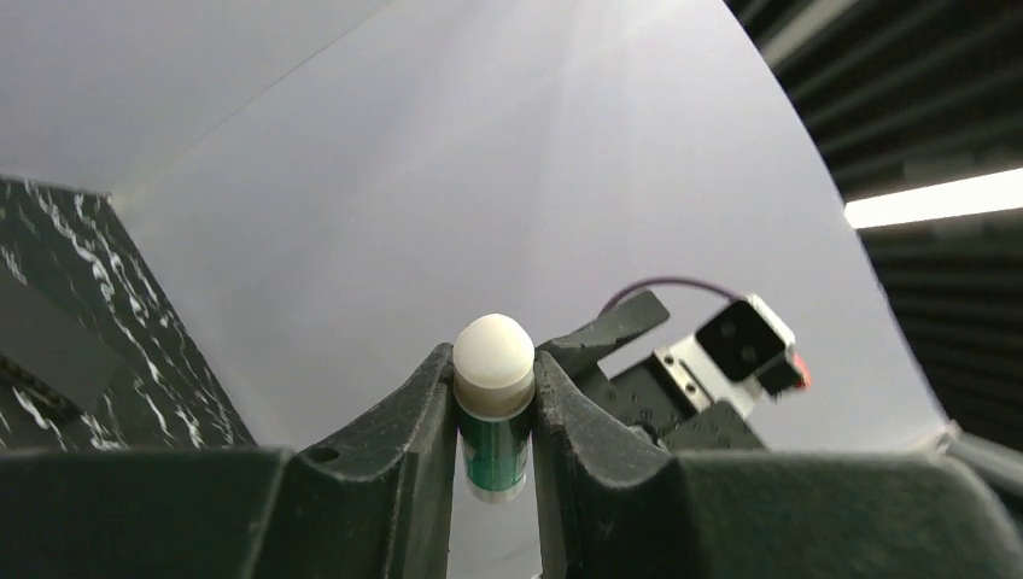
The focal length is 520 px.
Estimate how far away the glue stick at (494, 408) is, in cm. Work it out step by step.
Real span ~ 1.6 cm
Opposite edges: (459, 408), (527, 408)
Apparent span = 527 - 459 = 68 px
Depth = focal length * real span / apparent span = 520 * 1.6 / 68 = 12.2 cm
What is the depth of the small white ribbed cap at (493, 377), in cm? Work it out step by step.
Real span ~ 2.4 cm
Opposite edges: (493, 314), (493, 419)
Apparent span = 419 - 314 = 105 px
Depth = focal length * real span / apparent span = 520 * 2.4 / 105 = 11.9 cm
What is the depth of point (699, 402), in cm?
30.3
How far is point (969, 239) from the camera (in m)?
2.109
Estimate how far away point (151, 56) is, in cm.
64.2
